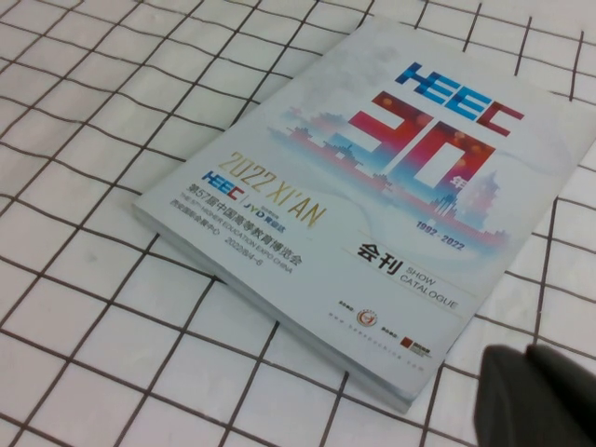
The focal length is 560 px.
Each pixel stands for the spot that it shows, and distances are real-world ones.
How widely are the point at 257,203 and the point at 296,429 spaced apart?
0.147 m

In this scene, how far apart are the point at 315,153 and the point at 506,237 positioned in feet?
0.466

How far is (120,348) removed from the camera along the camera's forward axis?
320 millimetres

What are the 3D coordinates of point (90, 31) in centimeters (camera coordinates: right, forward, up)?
(-17.2, 47.6, 17.1)

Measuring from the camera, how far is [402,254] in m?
0.359

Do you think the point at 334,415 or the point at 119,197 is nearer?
the point at 334,415

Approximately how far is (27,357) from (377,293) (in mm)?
201

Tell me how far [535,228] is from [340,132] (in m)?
0.152

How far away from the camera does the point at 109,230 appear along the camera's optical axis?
1.202 ft

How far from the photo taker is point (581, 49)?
0.514 meters

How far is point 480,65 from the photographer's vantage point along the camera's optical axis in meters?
0.481

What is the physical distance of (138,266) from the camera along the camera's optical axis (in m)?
0.352

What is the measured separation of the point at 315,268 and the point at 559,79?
29.9 centimetres

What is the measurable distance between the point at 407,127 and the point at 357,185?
0.245 ft

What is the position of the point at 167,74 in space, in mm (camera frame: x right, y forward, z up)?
(-104, 457, 129)

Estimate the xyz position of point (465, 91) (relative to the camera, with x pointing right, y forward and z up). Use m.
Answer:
(0.137, 0.460, 0.117)

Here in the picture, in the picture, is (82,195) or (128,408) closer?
(128,408)

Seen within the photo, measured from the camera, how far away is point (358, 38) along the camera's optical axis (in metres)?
0.492

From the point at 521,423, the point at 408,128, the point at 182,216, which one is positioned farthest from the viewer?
the point at 408,128

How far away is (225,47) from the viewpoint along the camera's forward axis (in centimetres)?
48.2

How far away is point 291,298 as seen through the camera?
1.097 feet

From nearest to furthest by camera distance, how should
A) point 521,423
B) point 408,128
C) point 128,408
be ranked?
1. point 521,423
2. point 128,408
3. point 408,128

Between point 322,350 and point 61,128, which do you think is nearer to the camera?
point 322,350
